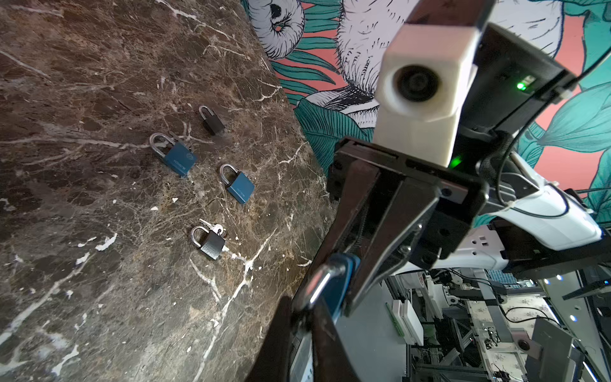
[request] Can you tell whether the big blue padlock @ (179, 159) is broader than 8.2 centimetres?
Options: No | Yes
[reply] No
[request] depth check: the big blue padlock @ (179, 159) vs the small black padlock @ (213, 123), which is farther
Options: the small black padlock | the big blue padlock
[reply] the small black padlock
